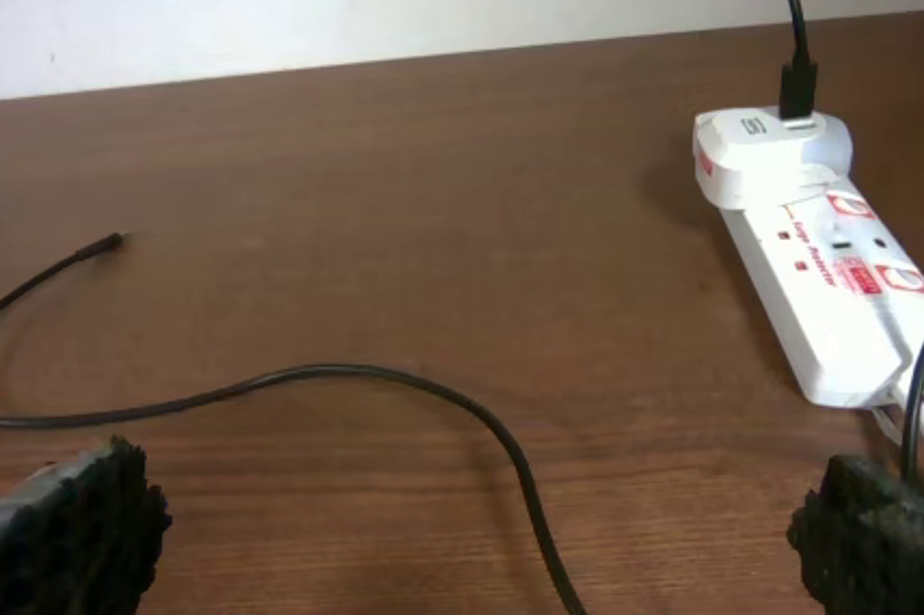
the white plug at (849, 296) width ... 2.7 inches
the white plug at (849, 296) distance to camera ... 11.5 inches
